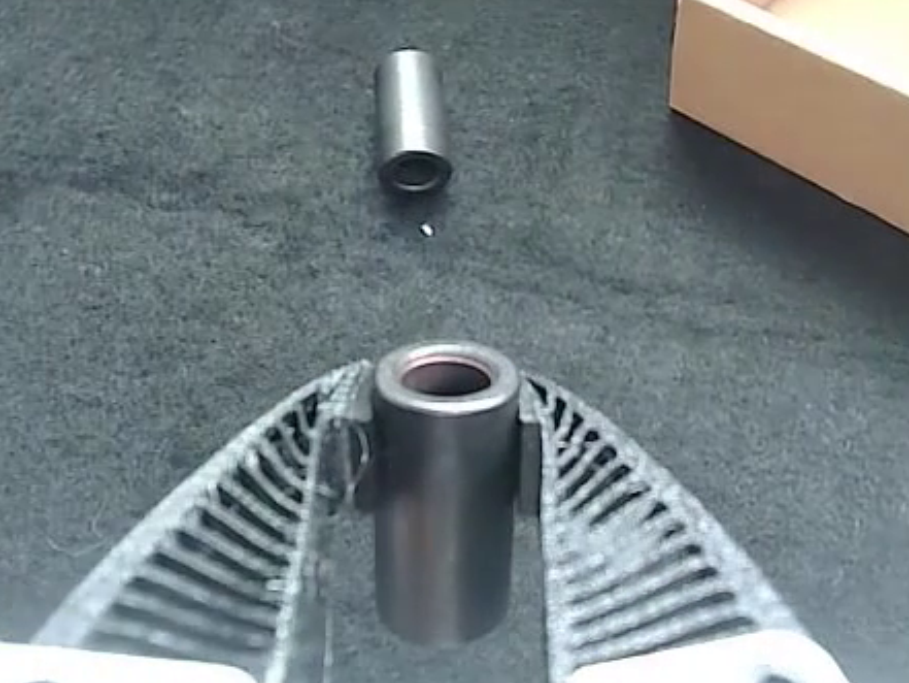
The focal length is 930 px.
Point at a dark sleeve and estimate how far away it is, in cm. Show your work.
Position in the image: (444, 512)
Endpoints: (424, 643), (452, 343)
Size in pixels = √((452 - 424)² + (643 - 343)²) = 301 px
Real size ≈ 4.2 cm
Depth = focal length × real size / size in pixels = 930 × 4.2 / 301 = 13.0 cm
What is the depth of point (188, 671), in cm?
7.5
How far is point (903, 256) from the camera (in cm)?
22.4
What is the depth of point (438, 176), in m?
0.246
